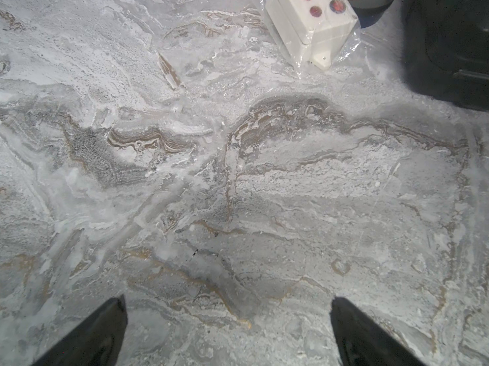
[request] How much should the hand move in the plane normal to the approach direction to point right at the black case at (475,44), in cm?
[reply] Go 18.6 cm right and 10.2 cm up.
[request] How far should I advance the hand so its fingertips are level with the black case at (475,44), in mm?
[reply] 131 mm in the pointing direction.
